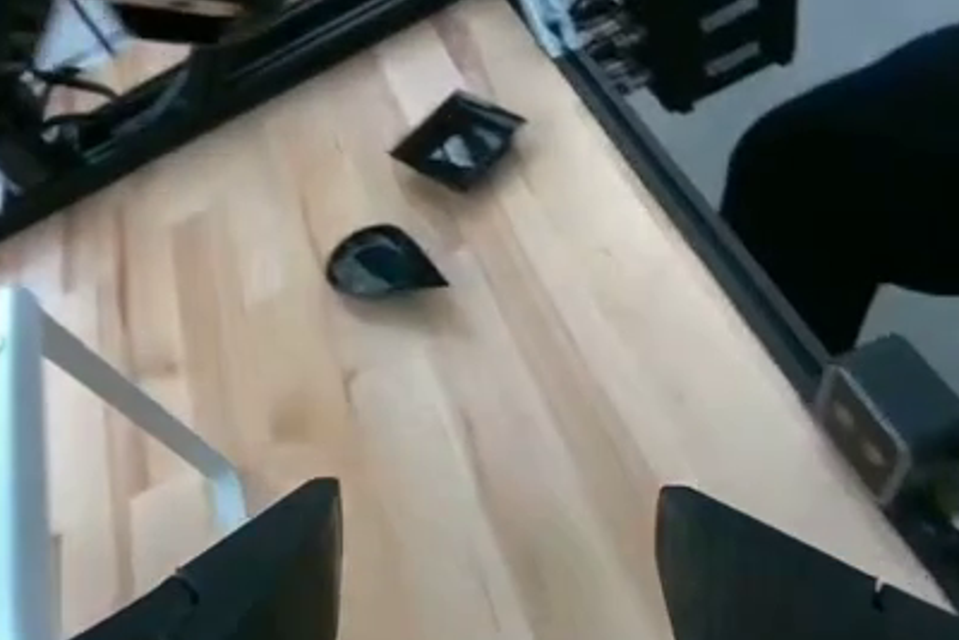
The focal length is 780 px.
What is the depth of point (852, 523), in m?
0.29
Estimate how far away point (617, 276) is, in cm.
38.3
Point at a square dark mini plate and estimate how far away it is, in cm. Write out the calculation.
Position in the image: (459, 142)
Edges: (426, 175), (496, 106)
Apparent size = sqrt((496 - 426)^2 + (175 - 106)^2) = 98 px
Physical size ≈ 5.9 cm
Depth = focal length * physical size / apparent size = 780 * 5.9 / 98 = 47.0 cm
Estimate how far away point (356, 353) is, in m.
0.41
